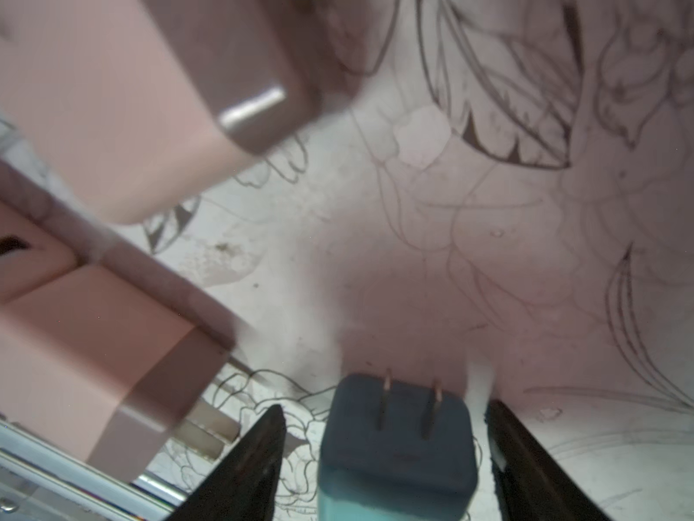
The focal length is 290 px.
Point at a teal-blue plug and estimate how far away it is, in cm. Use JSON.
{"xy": [397, 471], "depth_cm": 7.0}
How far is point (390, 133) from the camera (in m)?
0.06
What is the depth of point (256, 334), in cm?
9.1
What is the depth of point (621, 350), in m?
0.08
